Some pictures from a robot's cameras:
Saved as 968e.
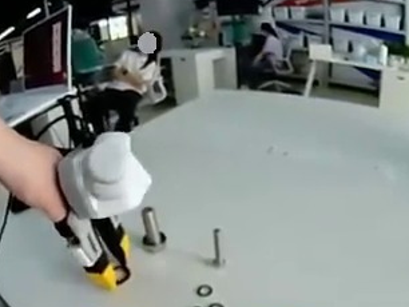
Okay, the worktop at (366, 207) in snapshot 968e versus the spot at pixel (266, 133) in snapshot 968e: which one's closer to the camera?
The worktop at (366, 207) in snapshot 968e.
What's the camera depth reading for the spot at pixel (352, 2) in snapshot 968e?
4.17 metres.
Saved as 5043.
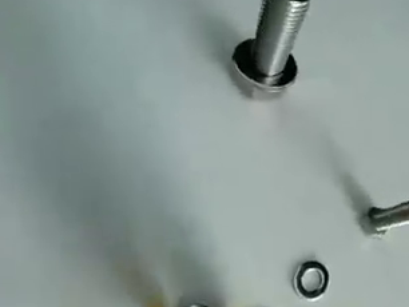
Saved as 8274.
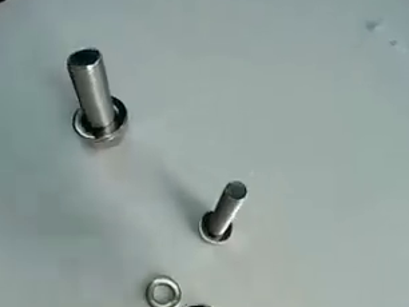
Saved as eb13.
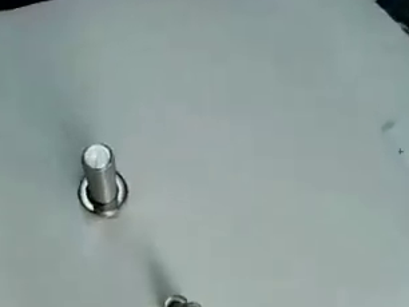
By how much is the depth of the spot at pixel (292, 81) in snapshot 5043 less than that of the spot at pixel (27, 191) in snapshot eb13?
0.04 metres.
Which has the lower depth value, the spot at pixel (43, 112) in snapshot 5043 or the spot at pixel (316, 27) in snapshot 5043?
The spot at pixel (43, 112) in snapshot 5043.
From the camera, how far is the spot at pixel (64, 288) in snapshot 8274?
0.13 metres.
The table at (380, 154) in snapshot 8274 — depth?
0.21 metres.
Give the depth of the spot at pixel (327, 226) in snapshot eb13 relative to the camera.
0.24 metres.
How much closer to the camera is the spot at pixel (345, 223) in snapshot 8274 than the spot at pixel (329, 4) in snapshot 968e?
4.25 metres.
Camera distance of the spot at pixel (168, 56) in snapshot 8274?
0.23 metres.
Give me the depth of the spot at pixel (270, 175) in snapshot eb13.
0.25 metres.
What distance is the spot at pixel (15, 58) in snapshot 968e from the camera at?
4.41 metres.
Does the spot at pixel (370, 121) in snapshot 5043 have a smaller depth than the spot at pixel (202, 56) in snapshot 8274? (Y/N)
Y.
